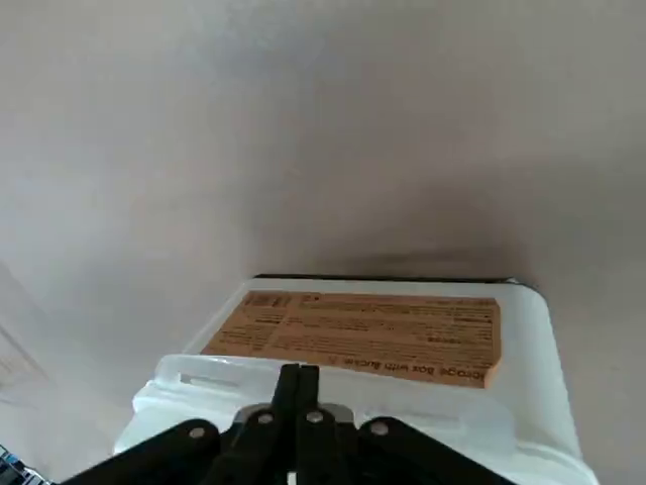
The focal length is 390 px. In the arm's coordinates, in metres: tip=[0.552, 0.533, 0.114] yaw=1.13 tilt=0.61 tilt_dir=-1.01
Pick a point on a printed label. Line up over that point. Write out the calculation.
Printed label: pixel (372, 333)
Where the gripper would land: (371, 239)
Error right in the image ~ 0.017 m
Error up in the image ~ -0.019 m
Image right, in the arm's axes = (cos(yaw), sin(yaw)) = (cos(1.13), sin(1.13)) = (0.427, 0.904)
Image up, in the arm's axes = (-sin(yaw), cos(yaw)) = (-0.904, 0.427)
Move = error right * image right + error up * image up = 0.017 * (0.427, 0.904) + (-0.019) * (-0.904, 0.427) = (0.024, 0.007) m
New position = tip + move = (0.552, 0.533) + (0.024, 0.007) = (0.576, 0.540) m
Distance to move = sqrt(0.024**2 + 0.007**2) = 0.025 m
Lined up already (within 0.02 m)? 0.025 >= 0.02, so no
